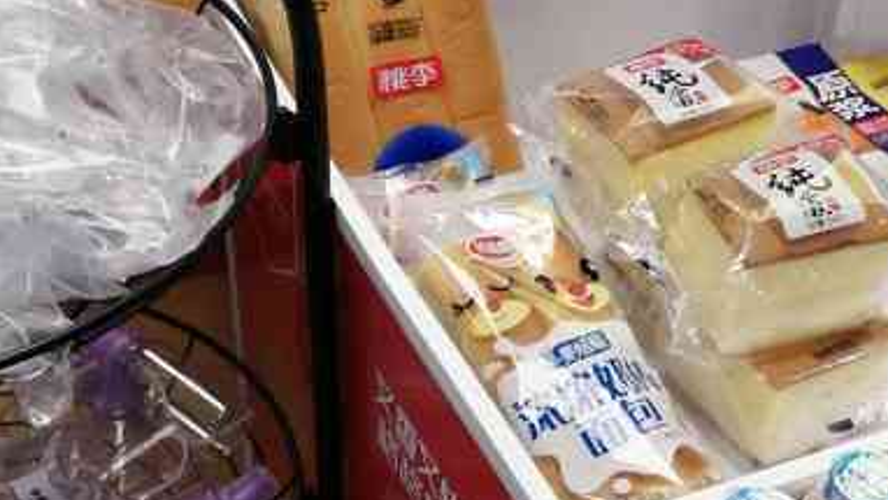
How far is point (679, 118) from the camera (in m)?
0.854
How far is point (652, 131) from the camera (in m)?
0.854
